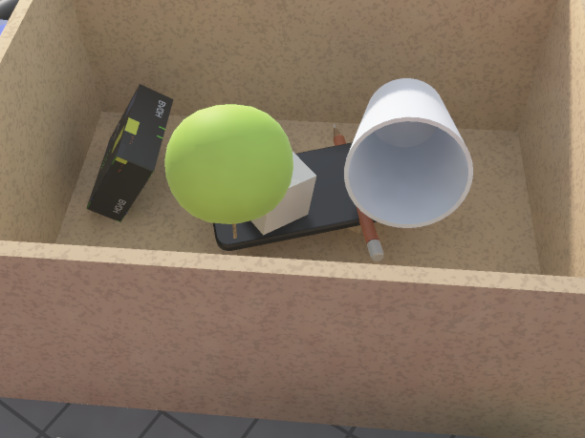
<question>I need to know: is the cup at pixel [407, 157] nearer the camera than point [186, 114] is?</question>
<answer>Yep</answer>
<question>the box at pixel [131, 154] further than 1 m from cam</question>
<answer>Nope</answer>
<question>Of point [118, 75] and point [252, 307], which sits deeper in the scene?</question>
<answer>Point [118, 75] is deeper.</answer>
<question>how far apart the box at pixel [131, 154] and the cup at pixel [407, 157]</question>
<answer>It's about 0.210 m.</answer>
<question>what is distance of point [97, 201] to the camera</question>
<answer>I'd estimate 0.590 m.</answer>
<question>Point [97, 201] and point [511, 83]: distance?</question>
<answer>roughly 0.356 m</answer>
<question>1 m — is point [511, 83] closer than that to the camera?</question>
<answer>Yep</answer>
